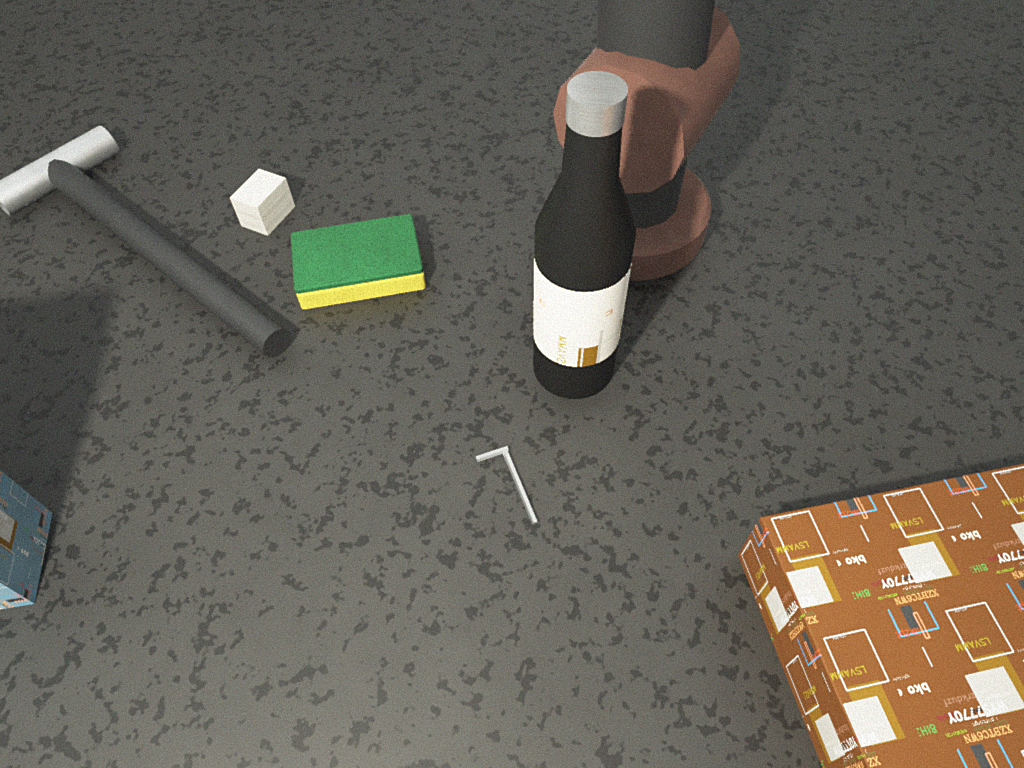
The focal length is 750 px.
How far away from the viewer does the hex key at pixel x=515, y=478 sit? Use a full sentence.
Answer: Relative to the camera, the hex key at pixel x=515, y=478 sits at a depth of 504 mm.
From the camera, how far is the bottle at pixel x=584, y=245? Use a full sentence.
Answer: The estimated depth of the bottle at pixel x=584, y=245 from the camera is 423 mm.
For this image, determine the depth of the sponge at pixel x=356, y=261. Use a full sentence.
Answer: The sponge at pixel x=356, y=261 appears at a camera distance of 591 mm.
